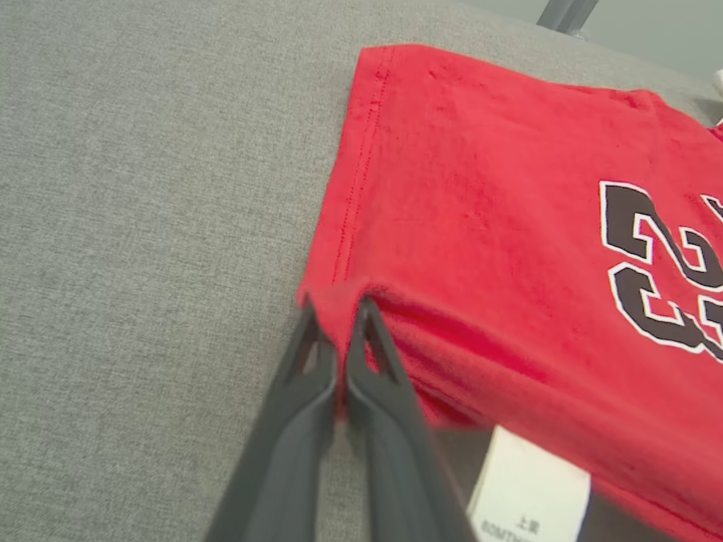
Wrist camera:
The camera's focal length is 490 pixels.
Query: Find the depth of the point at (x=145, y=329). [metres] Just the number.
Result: 0.185
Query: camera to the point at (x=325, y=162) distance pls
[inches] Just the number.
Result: 9.9
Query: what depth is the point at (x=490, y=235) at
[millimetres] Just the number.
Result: 241
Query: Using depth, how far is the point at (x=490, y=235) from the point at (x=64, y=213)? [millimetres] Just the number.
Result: 193
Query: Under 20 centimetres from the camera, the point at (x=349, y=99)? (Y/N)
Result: N.
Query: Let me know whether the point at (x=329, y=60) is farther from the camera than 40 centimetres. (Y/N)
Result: N.
